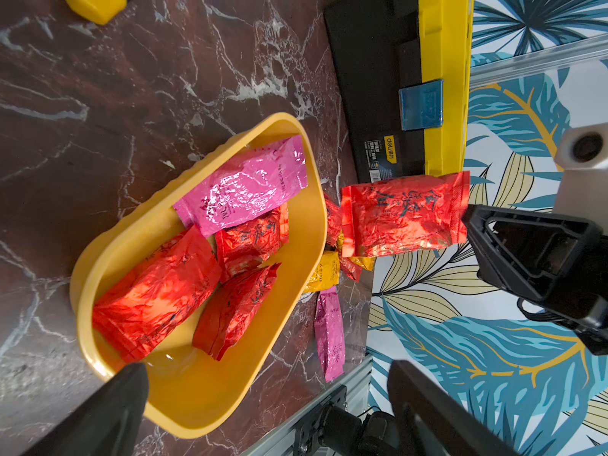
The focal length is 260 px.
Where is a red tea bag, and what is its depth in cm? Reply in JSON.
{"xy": [152, 300], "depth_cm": 18.5}
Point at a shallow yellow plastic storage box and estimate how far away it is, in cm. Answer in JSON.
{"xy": [198, 388], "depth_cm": 21.4}
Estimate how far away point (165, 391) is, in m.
0.201
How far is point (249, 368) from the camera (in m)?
0.225
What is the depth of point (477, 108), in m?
0.667
